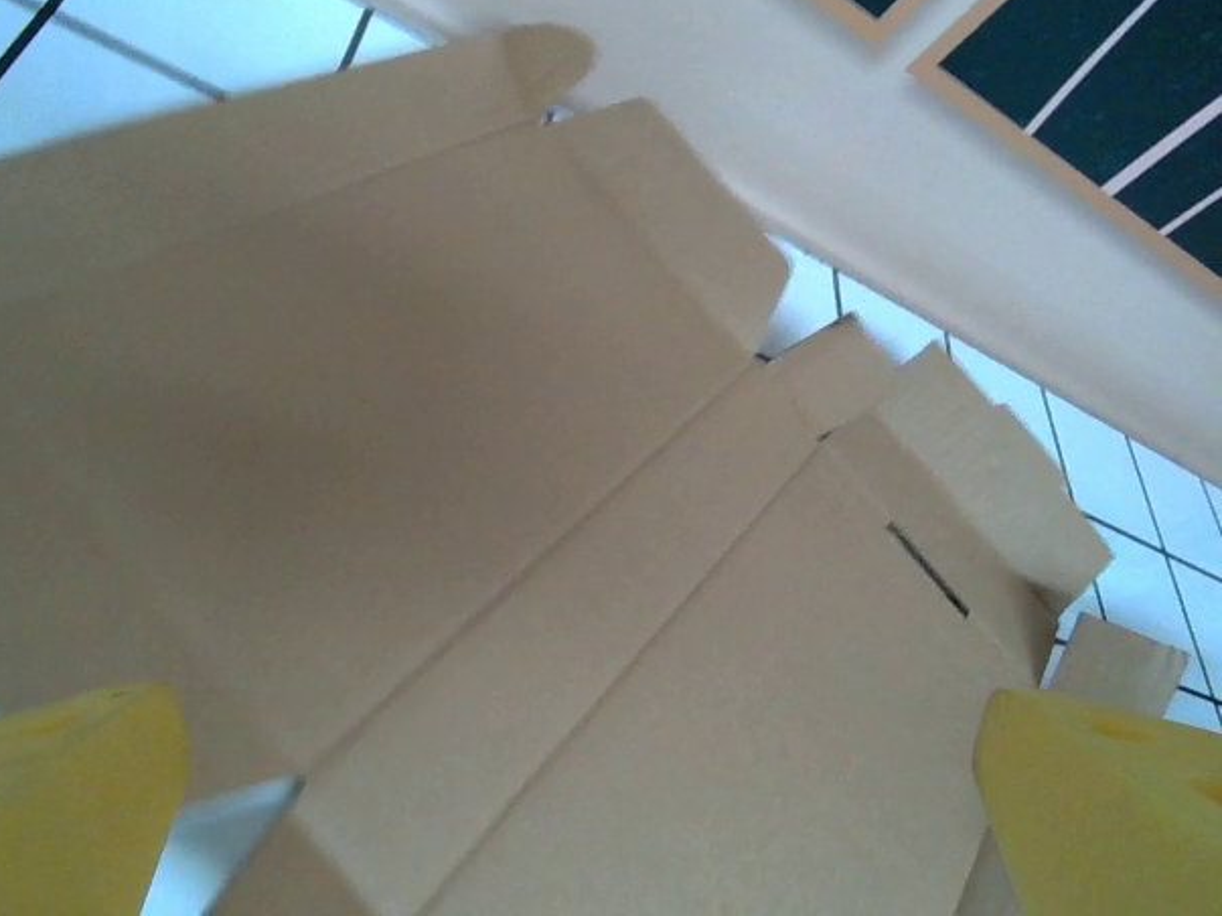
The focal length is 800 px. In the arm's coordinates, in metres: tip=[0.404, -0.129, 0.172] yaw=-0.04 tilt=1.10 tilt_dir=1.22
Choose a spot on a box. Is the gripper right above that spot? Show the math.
Box: pixel (536, 554)
Where the gripper would land: (261, 836)
Error right in the image ≈ 0.078 m
Error up in the image ≈ 0.098 m
Image right, in the arm's axes = (cos(yaw), sin(yaw)) = (cos(-0.04), sin(-0.04)) = (0.999, -0.040)
Image up, in the arm's axes = (-sin(yaw), cos(yaw)) = (0.040, 0.999)
Move = error right · image right + error up · image up = 0.078 · (0.999, -0.040) + 0.098 · (0.040, 0.999) = (0.082, 0.095) m
New position = tip + move = (0.404, -0.129) + (0.082, 0.095) = (0.486, -0.034) m
Distance to move = √(0.082² + 0.095²) = 0.125 m
Lined up (within 0.02 m)? 0.125 ≥ 0.02, so no
